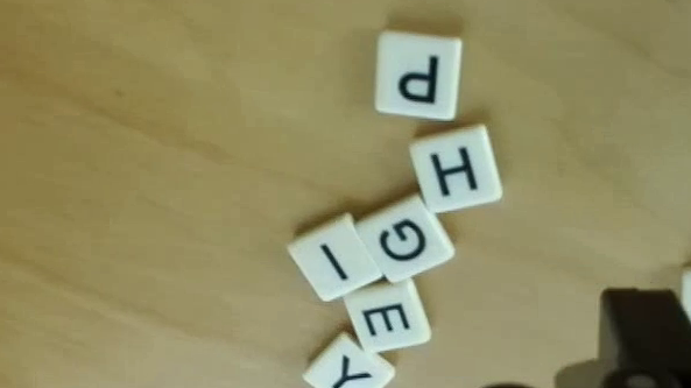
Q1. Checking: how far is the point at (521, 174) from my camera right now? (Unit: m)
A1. About 0.204 m from the camera.

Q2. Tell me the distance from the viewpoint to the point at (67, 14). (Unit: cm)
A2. The camera is 21.5 cm from the point at (67, 14).

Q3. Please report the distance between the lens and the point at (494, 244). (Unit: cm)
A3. Approximately 21.2 cm.

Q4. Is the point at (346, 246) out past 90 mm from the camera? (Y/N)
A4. Y

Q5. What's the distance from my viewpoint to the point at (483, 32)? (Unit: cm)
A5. Approximately 19.3 cm.

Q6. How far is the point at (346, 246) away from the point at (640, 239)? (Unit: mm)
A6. About 73 mm.

